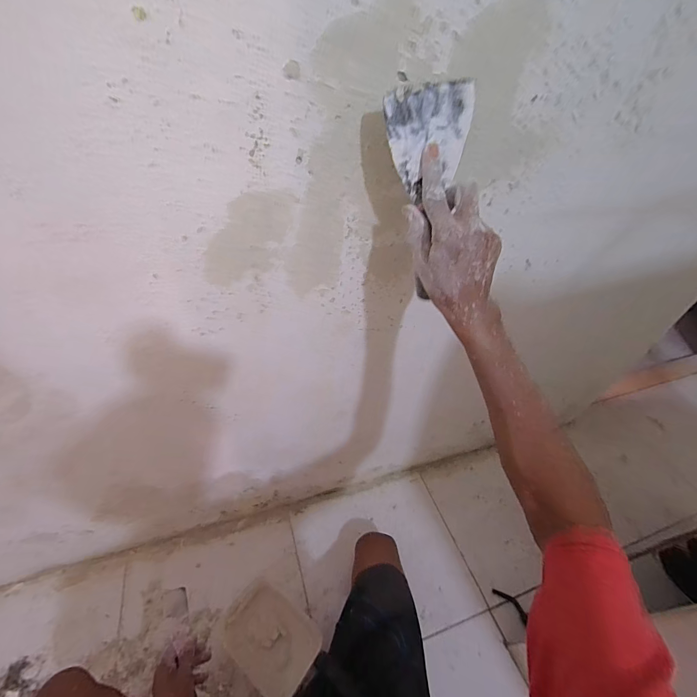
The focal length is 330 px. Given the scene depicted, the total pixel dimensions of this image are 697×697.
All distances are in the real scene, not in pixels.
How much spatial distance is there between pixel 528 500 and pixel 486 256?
0.245 m

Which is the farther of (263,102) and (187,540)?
(187,540)

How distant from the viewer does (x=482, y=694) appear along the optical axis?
2.070 ft

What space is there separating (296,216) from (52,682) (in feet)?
2.548

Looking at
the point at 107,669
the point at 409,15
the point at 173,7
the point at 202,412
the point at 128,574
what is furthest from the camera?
the point at 128,574

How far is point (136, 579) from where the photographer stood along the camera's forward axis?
0.735 m

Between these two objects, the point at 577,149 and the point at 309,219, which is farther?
the point at 577,149

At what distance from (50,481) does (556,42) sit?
0.901 meters

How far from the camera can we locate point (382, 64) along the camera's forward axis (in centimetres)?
30.6

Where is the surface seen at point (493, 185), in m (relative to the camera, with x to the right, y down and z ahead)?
(0.182, -0.204, 0.431)

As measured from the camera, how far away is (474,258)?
0.328 metres

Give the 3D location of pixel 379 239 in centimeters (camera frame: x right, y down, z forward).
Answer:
(3.8, -13.7, 42.3)

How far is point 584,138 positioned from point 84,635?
1.249m

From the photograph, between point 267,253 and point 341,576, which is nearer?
point 267,253

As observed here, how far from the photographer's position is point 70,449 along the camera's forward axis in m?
0.495

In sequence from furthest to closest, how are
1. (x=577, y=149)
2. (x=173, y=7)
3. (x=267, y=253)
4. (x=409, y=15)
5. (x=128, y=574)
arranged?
(x=128, y=574)
(x=577, y=149)
(x=267, y=253)
(x=409, y=15)
(x=173, y=7)

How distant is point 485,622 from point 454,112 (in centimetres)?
95.1

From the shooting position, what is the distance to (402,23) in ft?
0.961

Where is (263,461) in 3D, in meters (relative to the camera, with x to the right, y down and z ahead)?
(-0.183, 0.246, 0.688)

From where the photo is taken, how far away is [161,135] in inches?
11.18

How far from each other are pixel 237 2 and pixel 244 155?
0.098m

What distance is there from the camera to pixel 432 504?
902 mm

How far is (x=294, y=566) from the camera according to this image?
77.9cm
